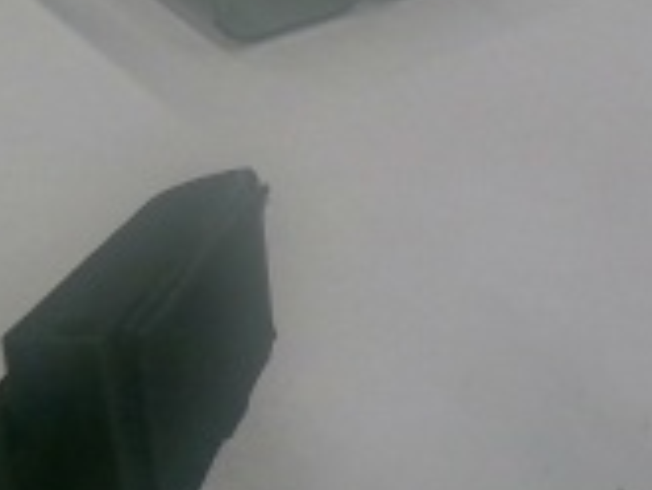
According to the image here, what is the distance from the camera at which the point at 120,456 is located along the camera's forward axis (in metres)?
0.071

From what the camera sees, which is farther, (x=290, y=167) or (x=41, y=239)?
(x=290, y=167)

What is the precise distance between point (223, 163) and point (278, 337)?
5.1 cm

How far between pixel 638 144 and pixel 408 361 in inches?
4.44

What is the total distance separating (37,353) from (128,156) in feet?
0.445

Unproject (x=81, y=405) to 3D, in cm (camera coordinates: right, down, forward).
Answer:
(-1.8, 1.2, 6.9)

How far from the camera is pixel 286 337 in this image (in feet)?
0.550

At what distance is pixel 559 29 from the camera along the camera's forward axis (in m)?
0.280

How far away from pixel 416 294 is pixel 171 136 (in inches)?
2.74

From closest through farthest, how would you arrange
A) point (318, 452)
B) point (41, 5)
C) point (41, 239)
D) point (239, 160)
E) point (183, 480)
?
point (183, 480) → point (318, 452) → point (41, 239) → point (239, 160) → point (41, 5)

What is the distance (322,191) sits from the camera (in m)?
0.200

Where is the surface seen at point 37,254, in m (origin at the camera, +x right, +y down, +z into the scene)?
(-0.053, 0.002, 0.175)

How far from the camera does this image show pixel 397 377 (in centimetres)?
16.4

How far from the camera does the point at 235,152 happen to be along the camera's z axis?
0.675 feet

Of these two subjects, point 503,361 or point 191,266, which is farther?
point 503,361

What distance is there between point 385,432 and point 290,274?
4.1cm

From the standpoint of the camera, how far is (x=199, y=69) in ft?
0.748

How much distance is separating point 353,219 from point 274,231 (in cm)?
1.8

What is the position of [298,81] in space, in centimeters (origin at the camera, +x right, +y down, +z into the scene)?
(-0.7, -4.3, 23.1)

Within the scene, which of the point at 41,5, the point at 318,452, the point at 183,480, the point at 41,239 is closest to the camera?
the point at 183,480

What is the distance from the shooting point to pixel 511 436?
156 millimetres

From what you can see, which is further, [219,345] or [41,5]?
[41,5]

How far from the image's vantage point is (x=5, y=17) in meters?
0.230
